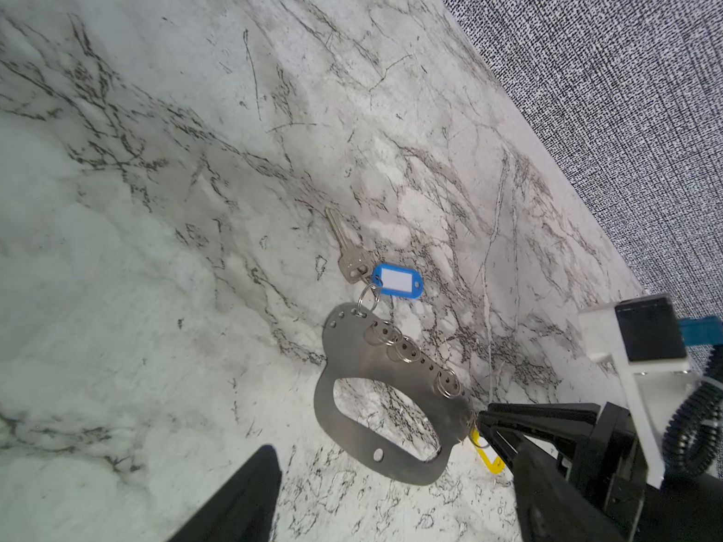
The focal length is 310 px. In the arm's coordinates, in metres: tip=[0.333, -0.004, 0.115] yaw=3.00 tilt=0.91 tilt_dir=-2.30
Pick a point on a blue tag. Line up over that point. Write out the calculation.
Blue tag: at (397, 280)
Spot straight below the gripper: (280, 420)
Offset right in the picture: about 0.083 m
Offset up in the picture: about 0.091 m
Picture right, in the arm's axes = (cos(yaw), sin(yaw)) = (cos(3.00), sin(3.00)) = (-0.990, 0.141)
Picture up, in the arm's axes = (-sin(yaw), cos(yaw)) = (-0.141, -0.990)
Move = offset right * picture right + offset up * picture up = 0.083 * (-0.990, 0.141) + 0.091 * (-0.141, -0.990) = (-0.095, -0.078) m
New position = tip + move = (0.333, -0.004) + (-0.095, -0.078) = (0.238, -0.082) m
Length of the move = sqrt((-0.095)^2 + (-0.078)^2) = 0.123 m
Lined up to begin with (within 0.02 m)? 0.123 >= 0.02, so no
